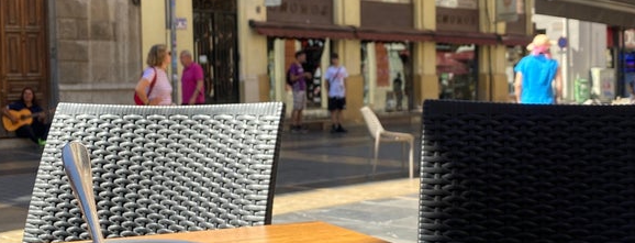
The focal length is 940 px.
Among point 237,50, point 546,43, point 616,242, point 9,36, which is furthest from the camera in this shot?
point 237,50

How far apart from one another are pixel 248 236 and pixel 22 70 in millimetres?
15511

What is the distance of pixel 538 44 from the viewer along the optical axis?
1073cm

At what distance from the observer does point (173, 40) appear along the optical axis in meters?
16.8

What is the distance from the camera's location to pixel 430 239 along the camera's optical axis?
2.24 meters

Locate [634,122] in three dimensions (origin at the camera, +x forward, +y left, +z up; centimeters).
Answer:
(210, -71, 0)

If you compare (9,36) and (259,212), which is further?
(9,36)

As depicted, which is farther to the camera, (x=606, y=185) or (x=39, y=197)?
(x=39, y=197)

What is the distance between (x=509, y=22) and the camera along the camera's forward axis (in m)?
28.6

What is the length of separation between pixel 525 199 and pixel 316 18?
20112 mm

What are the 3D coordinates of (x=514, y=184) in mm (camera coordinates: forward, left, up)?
(2167, -454, -144)

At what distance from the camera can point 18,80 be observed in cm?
1623

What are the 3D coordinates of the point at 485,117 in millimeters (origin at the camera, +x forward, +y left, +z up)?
(2223, -396, 10)

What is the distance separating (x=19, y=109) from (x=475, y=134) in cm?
1452

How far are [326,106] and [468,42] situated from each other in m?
6.17

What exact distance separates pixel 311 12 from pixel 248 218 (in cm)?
1989

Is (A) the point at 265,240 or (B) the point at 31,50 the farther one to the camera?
(B) the point at 31,50

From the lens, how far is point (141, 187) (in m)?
2.43

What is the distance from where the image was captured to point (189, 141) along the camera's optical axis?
2.44 m

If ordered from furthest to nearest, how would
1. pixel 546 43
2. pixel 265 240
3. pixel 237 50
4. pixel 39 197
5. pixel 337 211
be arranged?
pixel 237 50
pixel 546 43
pixel 337 211
pixel 39 197
pixel 265 240

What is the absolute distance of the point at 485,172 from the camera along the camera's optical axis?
2.20 m

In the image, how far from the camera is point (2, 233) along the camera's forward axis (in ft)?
22.4

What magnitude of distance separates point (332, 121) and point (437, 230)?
58.6 feet
